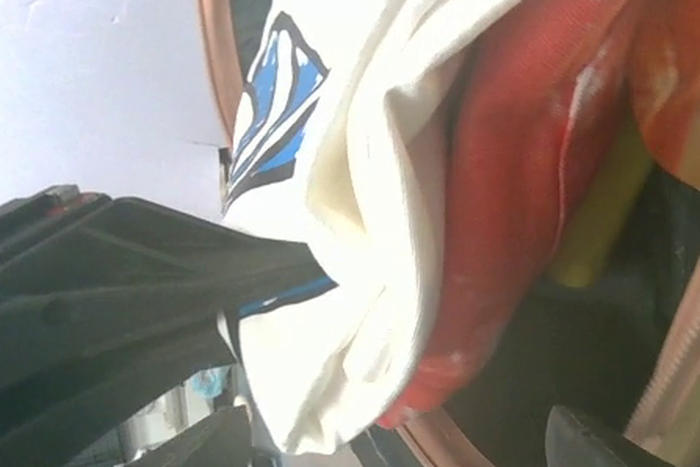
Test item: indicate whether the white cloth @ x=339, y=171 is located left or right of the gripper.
left
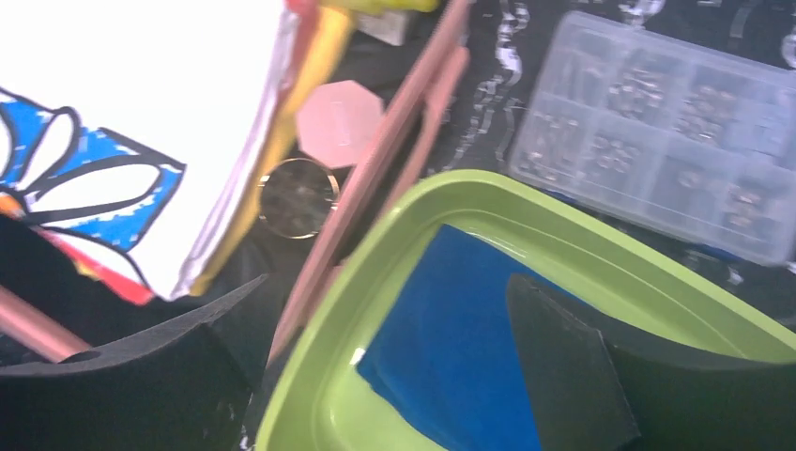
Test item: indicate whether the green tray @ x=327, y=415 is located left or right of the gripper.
left
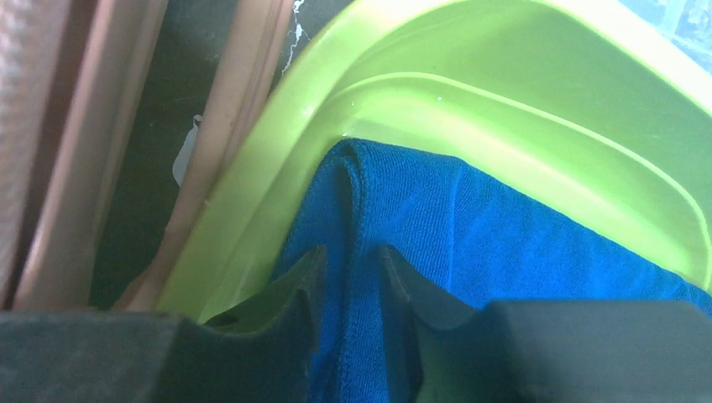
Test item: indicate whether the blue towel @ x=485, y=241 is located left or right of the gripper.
right
